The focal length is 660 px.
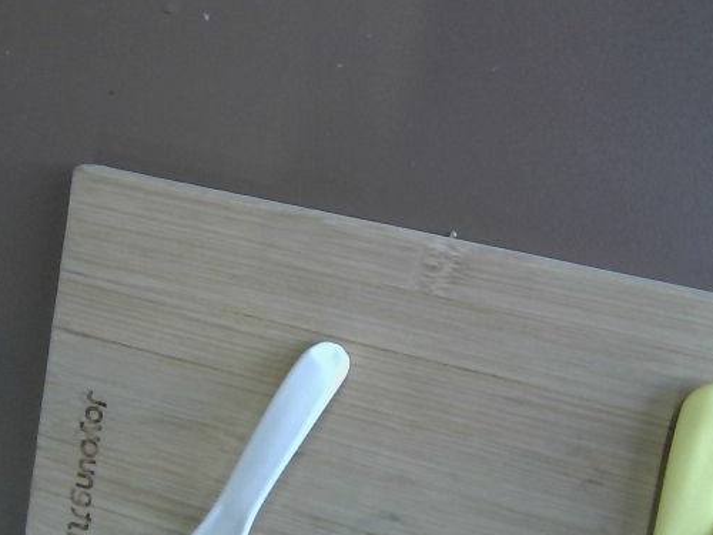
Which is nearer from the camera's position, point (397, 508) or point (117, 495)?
point (397, 508)

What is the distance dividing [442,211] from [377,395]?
6.9 centimetres

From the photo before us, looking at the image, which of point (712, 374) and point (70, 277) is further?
point (70, 277)

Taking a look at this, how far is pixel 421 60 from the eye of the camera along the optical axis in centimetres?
23.3

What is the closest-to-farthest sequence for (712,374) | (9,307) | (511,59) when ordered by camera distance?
(712,374) < (511,59) < (9,307)

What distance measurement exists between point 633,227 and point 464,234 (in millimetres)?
58

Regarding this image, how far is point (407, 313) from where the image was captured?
226 millimetres

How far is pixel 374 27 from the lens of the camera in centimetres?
23.6

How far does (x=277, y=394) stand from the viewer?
0.225 metres

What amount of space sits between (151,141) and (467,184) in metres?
0.124

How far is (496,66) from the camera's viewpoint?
0.745 feet

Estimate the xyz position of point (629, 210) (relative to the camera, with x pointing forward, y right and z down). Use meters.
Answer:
(0.221, 0.093, -0.019)

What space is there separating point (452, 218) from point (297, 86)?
0.076 metres

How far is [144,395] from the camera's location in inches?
9.86

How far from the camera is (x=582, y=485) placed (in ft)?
0.713

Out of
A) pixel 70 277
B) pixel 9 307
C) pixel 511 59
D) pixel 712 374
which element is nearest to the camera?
pixel 712 374

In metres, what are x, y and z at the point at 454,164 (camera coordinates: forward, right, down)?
(0.234, 0.035, -0.037)

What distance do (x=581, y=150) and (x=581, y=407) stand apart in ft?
0.284

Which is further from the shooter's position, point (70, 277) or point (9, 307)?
point (9, 307)

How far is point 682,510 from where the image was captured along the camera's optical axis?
0.202 m

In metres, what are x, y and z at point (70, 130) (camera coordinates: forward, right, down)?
(0.268, -0.114, -0.055)

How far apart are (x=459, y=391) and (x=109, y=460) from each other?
13.7 centimetres

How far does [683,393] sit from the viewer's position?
207mm
